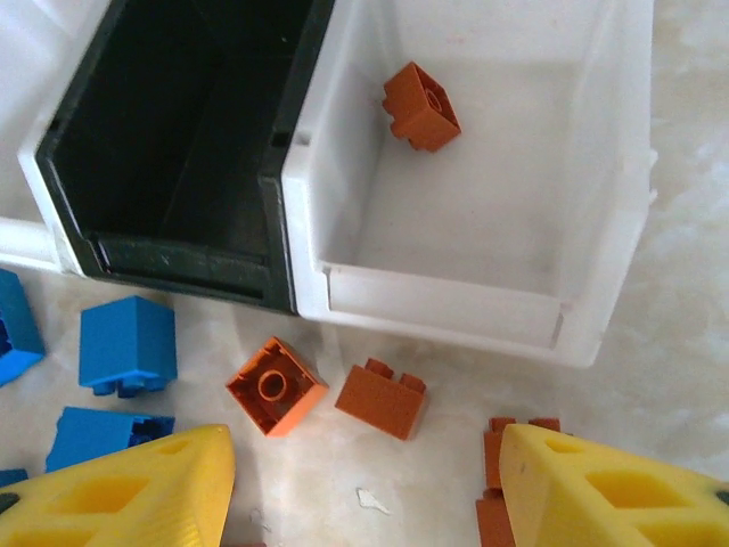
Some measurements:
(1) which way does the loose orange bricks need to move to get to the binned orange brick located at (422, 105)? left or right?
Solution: right
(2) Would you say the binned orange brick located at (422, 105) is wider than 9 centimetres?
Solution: no
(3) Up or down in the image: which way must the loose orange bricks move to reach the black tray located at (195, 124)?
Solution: up
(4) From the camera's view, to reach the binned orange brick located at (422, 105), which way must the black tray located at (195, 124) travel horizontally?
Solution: right
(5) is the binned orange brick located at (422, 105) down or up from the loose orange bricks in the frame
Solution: up
